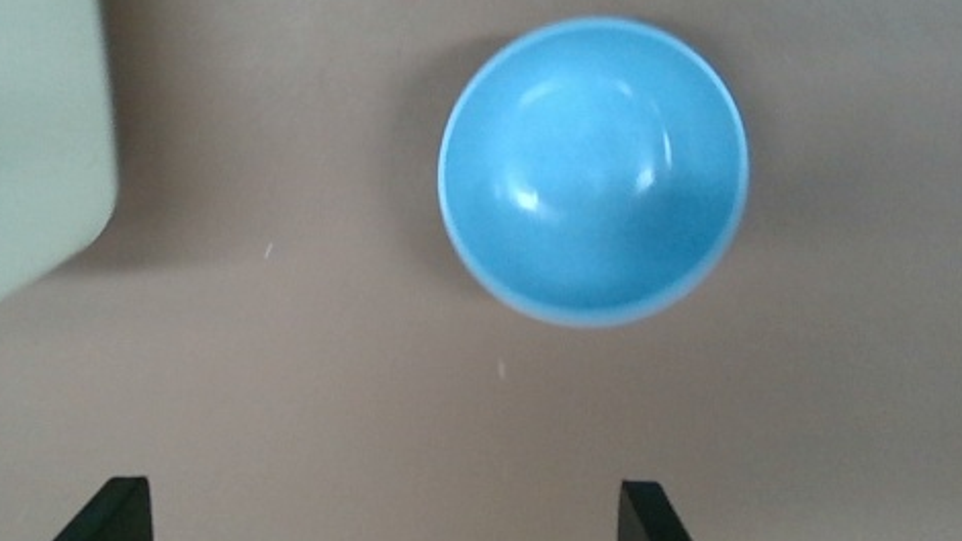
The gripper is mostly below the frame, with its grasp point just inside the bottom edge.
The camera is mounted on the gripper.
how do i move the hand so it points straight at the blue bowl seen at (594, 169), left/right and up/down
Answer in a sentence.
The move is 0.087 meters right and 0.071 meters up.

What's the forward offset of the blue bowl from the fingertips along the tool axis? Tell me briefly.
Around 0.227 meters to go.

